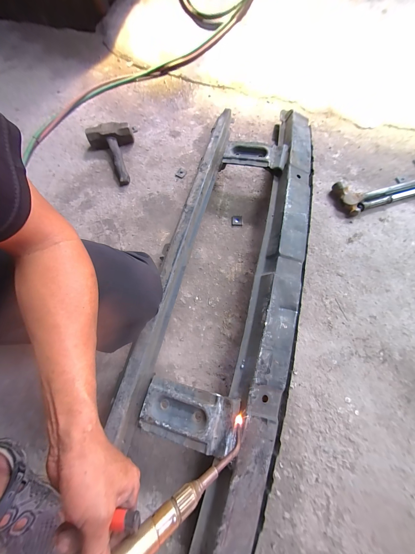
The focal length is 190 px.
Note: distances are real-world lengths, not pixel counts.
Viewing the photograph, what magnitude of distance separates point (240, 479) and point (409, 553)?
0.379 m

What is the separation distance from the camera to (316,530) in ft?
1.269

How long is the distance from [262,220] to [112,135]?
619 millimetres

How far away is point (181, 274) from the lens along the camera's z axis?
19.99 inches

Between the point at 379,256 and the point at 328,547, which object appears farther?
the point at 379,256

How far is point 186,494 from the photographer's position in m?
0.243

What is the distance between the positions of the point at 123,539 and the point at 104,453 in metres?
0.094

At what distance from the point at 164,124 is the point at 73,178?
407 mm

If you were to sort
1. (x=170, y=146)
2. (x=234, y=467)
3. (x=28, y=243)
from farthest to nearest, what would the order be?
(x=170, y=146) → (x=234, y=467) → (x=28, y=243)

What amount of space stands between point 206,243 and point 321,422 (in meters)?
0.542

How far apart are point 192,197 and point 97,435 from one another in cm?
53.3

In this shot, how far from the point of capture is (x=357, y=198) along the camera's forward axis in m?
0.609

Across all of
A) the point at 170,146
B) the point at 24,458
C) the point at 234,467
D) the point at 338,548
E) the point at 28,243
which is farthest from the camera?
the point at 170,146

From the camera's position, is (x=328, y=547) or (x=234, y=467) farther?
(x=328, y=547)

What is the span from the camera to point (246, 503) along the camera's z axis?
1.075 ft

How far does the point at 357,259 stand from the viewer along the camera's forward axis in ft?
1.892

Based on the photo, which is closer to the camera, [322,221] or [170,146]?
[322,221]

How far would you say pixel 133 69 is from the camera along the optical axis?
2.932 feet

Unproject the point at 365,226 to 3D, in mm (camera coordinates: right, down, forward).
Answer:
(498, -160, 610)

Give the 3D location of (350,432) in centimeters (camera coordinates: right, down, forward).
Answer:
(32.3, 35.0, 43.7)

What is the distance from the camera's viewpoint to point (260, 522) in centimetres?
36.3

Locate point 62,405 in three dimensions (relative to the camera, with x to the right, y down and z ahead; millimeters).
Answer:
(-157, 139, 208)

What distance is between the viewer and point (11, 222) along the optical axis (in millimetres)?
191
